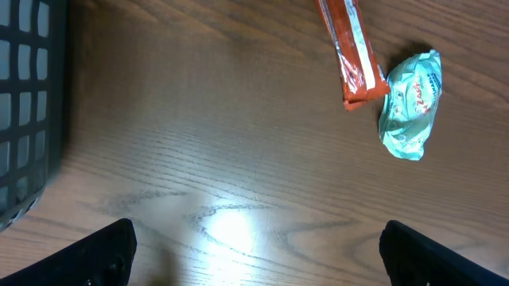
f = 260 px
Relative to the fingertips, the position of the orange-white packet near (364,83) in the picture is higher.
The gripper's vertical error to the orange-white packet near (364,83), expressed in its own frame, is 10 mm up.
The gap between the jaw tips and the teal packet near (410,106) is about 257 mm.
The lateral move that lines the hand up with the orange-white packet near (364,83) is 115 mm to the right.
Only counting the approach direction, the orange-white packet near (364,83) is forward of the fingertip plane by 203 mm.
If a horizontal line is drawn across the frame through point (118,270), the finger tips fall above it.
